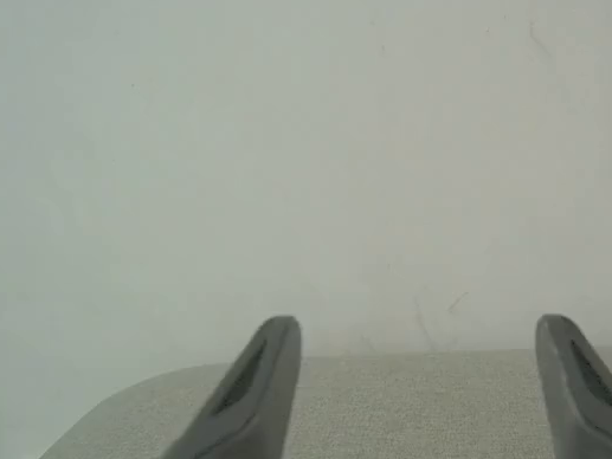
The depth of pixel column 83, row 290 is 62 cm.
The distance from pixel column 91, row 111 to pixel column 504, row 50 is 35 cm.
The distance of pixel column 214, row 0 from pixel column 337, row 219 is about 20 cm.
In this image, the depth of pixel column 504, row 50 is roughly 43 cm.
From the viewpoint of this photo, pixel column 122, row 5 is 51 cm away.
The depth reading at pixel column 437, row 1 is 44 cm.
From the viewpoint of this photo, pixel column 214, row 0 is 49 cm away.
